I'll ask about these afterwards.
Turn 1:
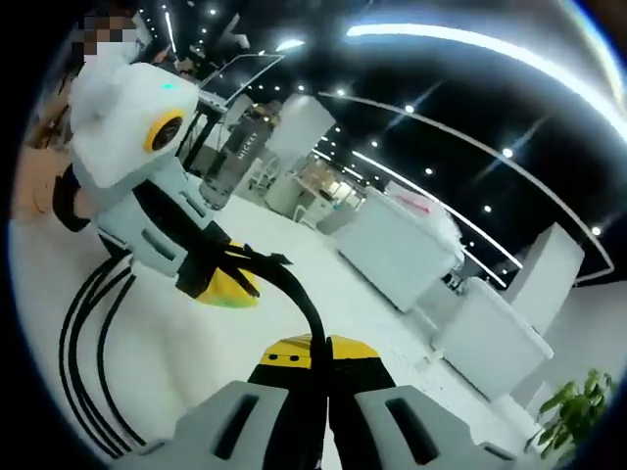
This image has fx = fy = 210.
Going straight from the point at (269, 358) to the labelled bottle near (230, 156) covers 34 cm.
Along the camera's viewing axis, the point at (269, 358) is 7 cm out.
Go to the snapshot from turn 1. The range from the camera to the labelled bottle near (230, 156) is 32 cm.
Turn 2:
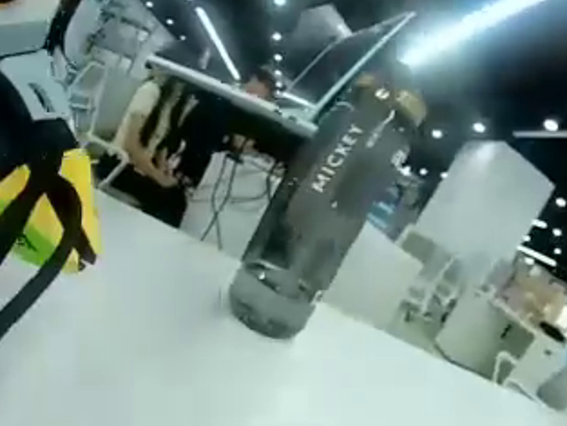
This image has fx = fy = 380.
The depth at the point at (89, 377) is 15 cm.
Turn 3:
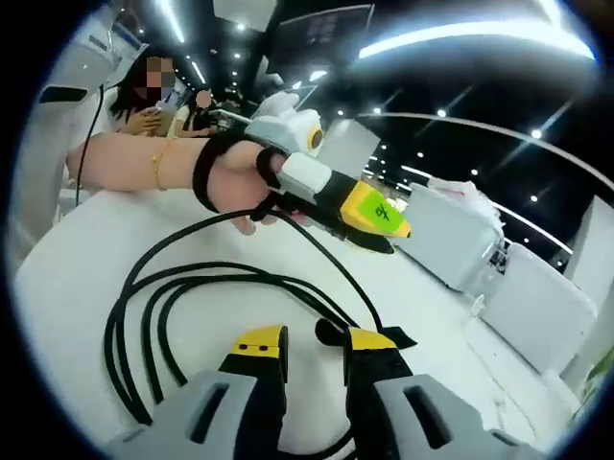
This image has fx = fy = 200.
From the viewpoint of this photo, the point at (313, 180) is 14 cm away.
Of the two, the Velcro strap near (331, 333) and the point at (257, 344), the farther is the Velcro strap near (331, 333).
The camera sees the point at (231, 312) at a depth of 12 cm.
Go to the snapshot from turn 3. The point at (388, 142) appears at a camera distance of 515 cm.
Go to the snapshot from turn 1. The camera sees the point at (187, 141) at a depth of 118 cm.
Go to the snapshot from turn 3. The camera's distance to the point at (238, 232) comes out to 24 cm.
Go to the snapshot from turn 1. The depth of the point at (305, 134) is 460 cm.
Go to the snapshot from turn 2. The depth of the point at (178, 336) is 23 cm.
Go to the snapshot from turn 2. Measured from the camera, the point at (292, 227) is 27 cm away.
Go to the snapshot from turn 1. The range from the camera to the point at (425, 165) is 419 cm.
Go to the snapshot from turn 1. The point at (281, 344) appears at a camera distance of 9 cm.
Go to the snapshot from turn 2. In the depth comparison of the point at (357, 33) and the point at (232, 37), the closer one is the point at (357, 33).
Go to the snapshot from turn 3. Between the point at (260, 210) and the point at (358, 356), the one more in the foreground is the point at (358, 356).
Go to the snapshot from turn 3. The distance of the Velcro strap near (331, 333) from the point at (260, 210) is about 12 cm.
